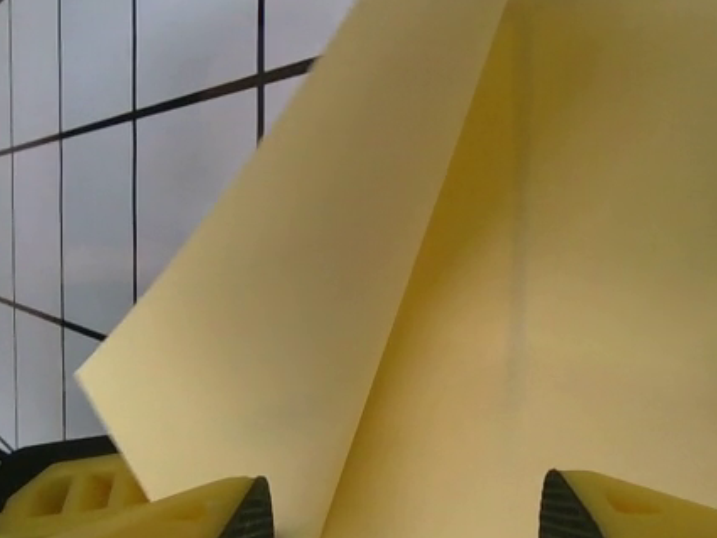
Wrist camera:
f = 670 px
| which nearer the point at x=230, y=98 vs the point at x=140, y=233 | point at x=230, y=98 |
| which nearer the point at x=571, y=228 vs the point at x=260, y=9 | point at x=571, y=228 |
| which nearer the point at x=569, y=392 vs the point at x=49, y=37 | point at x=569, y=392 |
